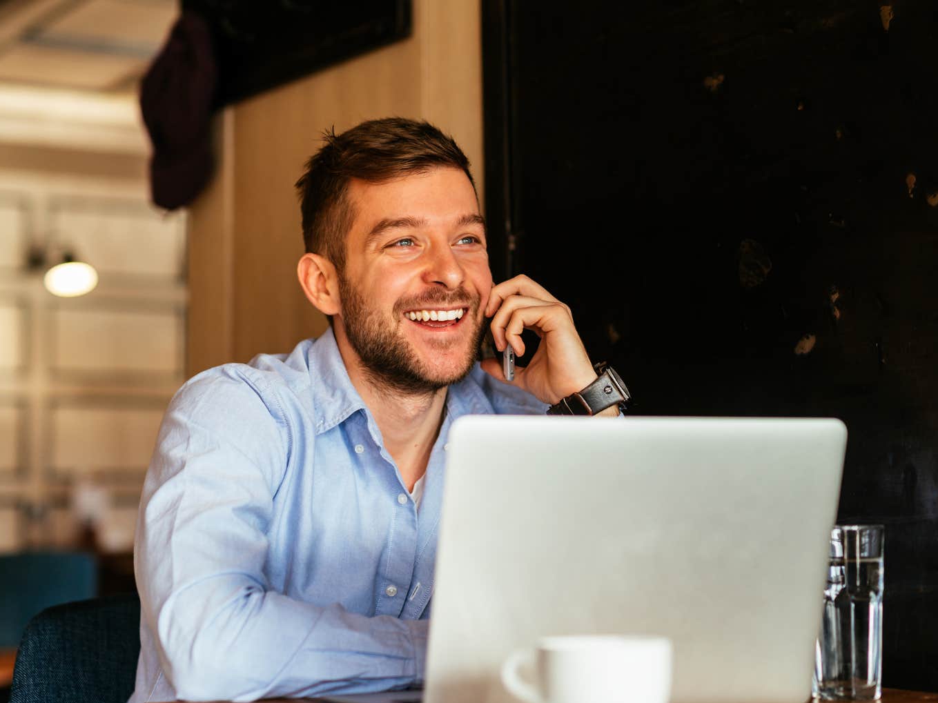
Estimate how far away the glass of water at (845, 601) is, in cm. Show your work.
Edge pixels: (854, 524), (847, 700)
Actual span: about 20.1 cm
Apparent span = sqrt((854 - 847)^2 + (700 - 524)^2) = 176 px
Focal length: about 1330 px
Depth = focal length * actual span / apparent span = 1330 * 20.1 / 176 = 151.9 cm
